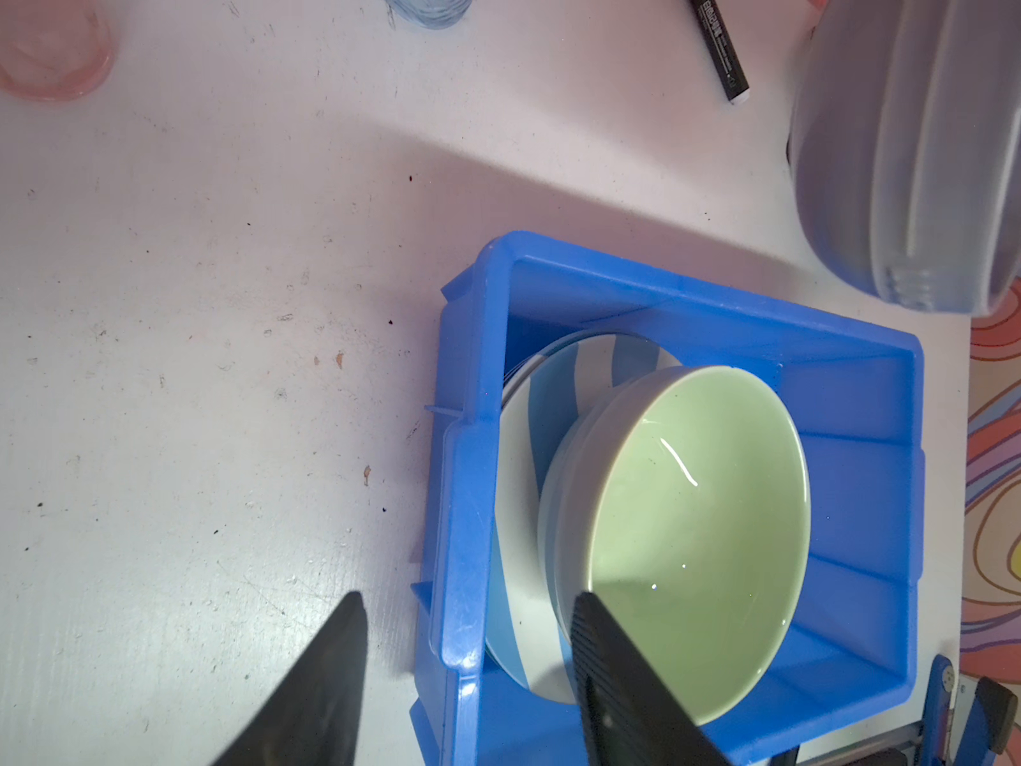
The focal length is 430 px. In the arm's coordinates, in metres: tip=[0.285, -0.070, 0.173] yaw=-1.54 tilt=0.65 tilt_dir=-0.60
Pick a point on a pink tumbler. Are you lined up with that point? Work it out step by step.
Pink tumbler: at (27, 46)
Where the gripper would land if it went straight down: (348, 486)
Offset right in the image: about -0.142 m
Offset up in the image: about 0.192 m
Image right, in the arm's axes = (cos(yaw), sin(yaw)) = (cos(-1.54), sin(-1.54)) = (0.031, -1.000)
Image up, in the arm's axes = (-sin(yaw), cos(yaw)) = (1.000, 0.031)
Move = offset right * image right + offset up * image up = -0.142 * (0.031, -1.000) + 0.192 * (1.000, 0.031) = (0.188, 0.148) m
New position = tip + move = (0.285, -0.070) + (0.188, 0.148) = (0.473, 0.078) m
Distance to move = sqrt(0.188^2 + 0.148^2) = 0.239 m
Lined up (within 0.02 m)? 0.239 >= 0.02, so no
